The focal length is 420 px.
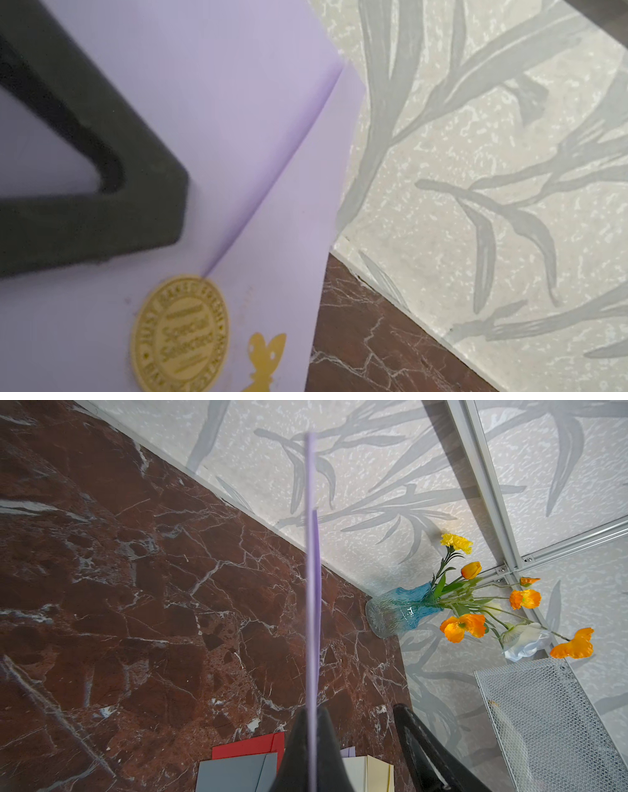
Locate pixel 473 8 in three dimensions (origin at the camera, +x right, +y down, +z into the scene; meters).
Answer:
(0.164, -0.175, 0.435)

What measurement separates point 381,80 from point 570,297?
1.057ft

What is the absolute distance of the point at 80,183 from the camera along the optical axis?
8.0 cm

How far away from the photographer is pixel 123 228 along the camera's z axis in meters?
0.079

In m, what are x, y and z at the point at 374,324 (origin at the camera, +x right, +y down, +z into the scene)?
(0.070, 0.138, 0.473)

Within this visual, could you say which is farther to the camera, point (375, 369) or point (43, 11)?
point (375, 369)

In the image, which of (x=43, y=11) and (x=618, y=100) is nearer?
(x=43, y=11)

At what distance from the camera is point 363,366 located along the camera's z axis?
0.417m

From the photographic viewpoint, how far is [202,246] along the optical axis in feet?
0.330

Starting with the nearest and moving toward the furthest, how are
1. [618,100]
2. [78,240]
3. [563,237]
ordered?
[78,240], [618,100], [563,237]

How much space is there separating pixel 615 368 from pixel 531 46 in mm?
355

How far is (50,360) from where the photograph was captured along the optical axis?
7.3 centimetres

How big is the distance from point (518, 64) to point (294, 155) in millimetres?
380

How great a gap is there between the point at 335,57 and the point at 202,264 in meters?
0.086

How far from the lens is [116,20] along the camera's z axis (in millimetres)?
94

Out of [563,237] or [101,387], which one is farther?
[563,237]

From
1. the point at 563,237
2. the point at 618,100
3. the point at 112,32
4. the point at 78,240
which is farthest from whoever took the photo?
the point at 563,237

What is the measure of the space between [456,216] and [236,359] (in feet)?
1.416

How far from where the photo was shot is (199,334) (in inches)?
3.79

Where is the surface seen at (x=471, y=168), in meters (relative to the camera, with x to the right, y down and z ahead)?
(0.182, -0.029, 0.470)

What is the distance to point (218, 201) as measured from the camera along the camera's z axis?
0.349ft

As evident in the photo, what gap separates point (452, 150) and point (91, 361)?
0.451 metres

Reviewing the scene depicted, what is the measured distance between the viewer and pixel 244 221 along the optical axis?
112mm
